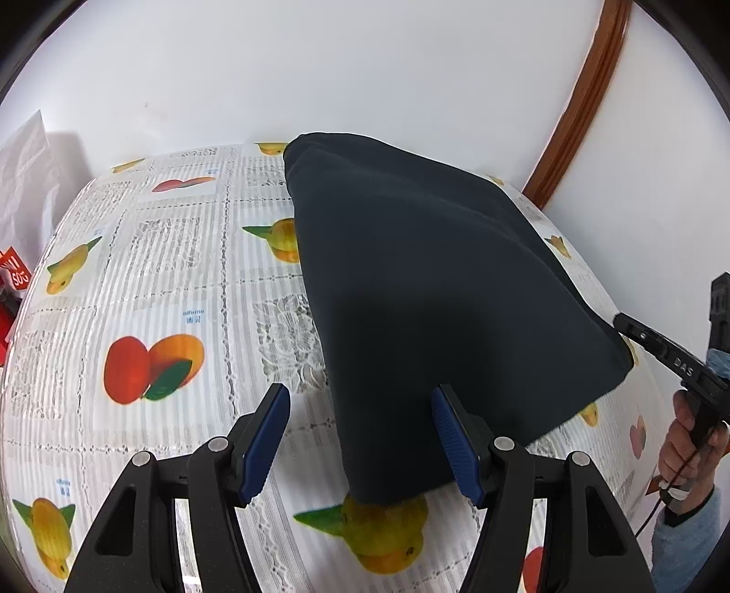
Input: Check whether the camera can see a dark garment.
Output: Yes.
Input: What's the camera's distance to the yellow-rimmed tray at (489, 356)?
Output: Not in frame.
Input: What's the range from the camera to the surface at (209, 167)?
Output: 29.3 cm.
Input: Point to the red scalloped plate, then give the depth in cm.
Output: Red scalloped plate not found.
